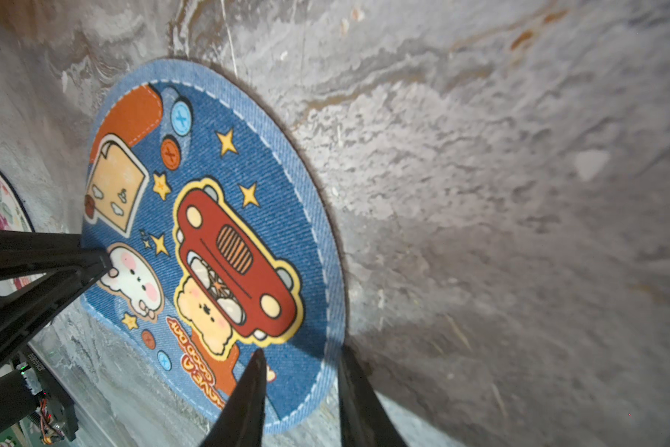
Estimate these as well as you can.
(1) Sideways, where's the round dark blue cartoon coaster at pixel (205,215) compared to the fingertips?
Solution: left by 4.6 centimetres
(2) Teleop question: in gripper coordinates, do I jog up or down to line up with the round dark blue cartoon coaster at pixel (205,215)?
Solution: up
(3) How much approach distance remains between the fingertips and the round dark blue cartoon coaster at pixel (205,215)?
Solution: 3.8 centimetres
